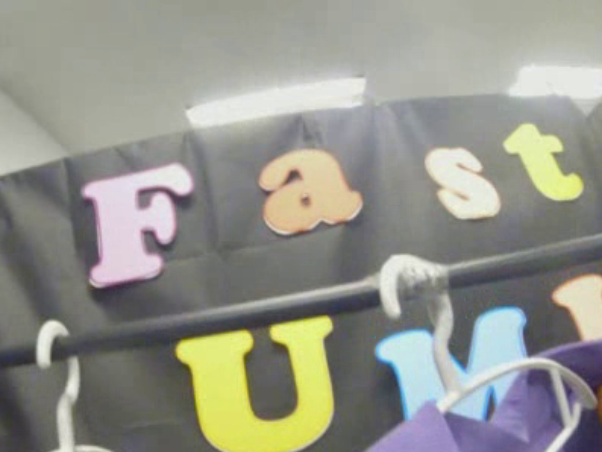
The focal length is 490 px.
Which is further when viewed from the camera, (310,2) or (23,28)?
(310,2)

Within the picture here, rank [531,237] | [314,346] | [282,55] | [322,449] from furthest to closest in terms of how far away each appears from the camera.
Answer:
[282,55] > [531,237] > [314,346] > [322,449]

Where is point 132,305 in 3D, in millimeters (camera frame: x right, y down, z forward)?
(-368, 197, 1005)

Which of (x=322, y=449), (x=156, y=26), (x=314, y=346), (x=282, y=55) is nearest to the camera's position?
(x=322, y=449)

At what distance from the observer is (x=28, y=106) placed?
7.534 ft

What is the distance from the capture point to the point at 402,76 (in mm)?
3032

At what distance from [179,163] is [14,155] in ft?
4.129

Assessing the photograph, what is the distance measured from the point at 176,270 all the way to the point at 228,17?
67.84 inches

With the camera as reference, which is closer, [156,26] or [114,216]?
[114,216]

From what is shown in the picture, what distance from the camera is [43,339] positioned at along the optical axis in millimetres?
245

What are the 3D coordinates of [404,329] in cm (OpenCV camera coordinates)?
(23.1, 23.9, 101.7)

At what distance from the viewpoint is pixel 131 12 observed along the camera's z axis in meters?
1.963

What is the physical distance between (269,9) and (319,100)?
862 millimetres

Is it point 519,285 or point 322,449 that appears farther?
point 519,285

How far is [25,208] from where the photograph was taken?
1.070 meters

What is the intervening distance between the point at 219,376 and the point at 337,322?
0.286 metres

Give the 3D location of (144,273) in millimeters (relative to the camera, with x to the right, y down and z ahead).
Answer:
(-346, 119, 1032)

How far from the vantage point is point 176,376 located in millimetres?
927

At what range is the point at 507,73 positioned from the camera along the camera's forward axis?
3153 mm

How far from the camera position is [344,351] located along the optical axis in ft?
3.260

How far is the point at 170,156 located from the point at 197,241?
0.910 feet

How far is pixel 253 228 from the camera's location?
113.2 centimetres

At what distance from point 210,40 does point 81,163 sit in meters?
1.475
